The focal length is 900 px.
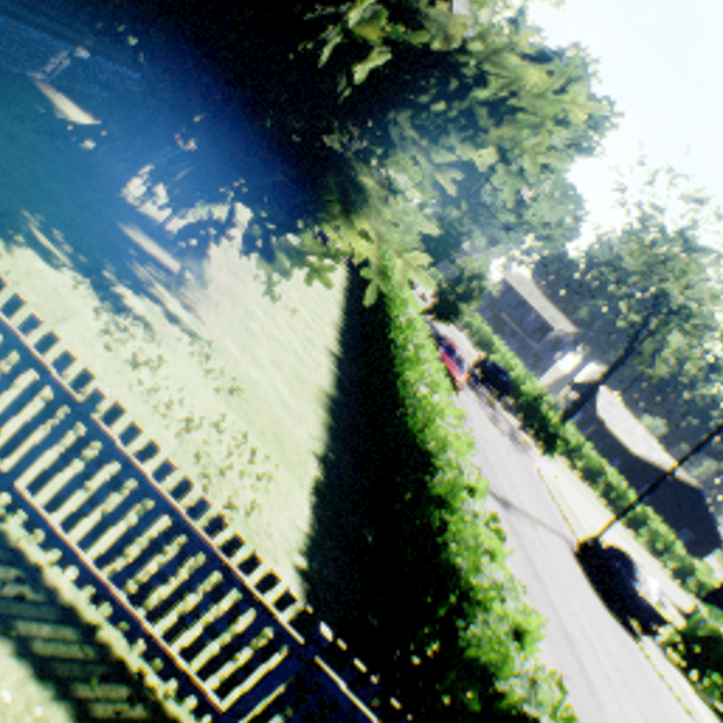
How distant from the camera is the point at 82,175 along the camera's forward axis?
52.9 feet

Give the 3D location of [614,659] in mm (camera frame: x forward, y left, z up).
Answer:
(25866, -6587, -7452)

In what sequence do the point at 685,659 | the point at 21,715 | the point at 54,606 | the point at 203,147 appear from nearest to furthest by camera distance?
the point at 21,715, the point at 54,606, the point at 203,147, the point at 685,659

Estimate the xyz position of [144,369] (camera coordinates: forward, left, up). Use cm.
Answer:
(1195, 287, 0)

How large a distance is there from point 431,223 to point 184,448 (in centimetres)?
678

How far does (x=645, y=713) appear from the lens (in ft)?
78.8

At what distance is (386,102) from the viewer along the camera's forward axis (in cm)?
1487

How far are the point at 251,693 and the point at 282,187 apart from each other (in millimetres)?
8840

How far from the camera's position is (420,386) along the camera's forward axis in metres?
19.9

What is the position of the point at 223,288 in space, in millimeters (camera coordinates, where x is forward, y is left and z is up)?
(19090, 2963, 1706)

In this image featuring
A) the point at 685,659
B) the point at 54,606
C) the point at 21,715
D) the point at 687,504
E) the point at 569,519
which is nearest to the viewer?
the point at 21,715

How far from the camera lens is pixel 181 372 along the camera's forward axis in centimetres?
1309

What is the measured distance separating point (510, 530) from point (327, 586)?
1604 cm

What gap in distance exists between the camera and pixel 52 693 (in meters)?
6.45

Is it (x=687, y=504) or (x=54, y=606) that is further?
(x=687, y=504)

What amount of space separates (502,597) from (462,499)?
56.5 inches

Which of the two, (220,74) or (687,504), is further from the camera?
(687,504)

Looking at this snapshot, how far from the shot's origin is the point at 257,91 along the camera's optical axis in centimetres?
1250

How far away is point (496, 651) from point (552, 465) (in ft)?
170

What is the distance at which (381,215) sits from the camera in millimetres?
16771

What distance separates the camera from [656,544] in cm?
7676

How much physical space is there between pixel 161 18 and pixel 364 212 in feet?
21.8
